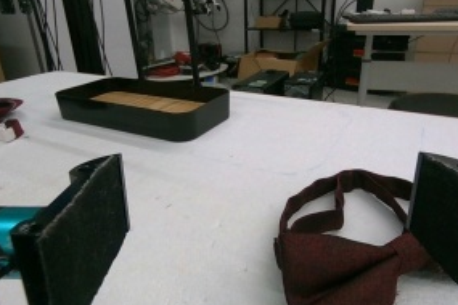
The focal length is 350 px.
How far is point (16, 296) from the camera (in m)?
0.177
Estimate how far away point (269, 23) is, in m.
3.015
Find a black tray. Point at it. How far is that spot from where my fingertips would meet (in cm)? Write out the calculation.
Where the fingertips would meet: at (258, 185), depth ≈ 11.2 cm
Black tray: at (166, 100), depth ≈ 44.2 cm
Ahead = object depth - fingertip depth = 44.2 - 11.2 = 33.0 cm
Right of the fingertips ≈ -9.0 cm
Down from the fingertips ≈ -8.3 cm
Distance = sqrt(ahead^2 + right^2 + down^2) = sqrt(33.0^2 + (-9.0)^2 + (-8.3)^2) = 35.2 cm
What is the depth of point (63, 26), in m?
1.480
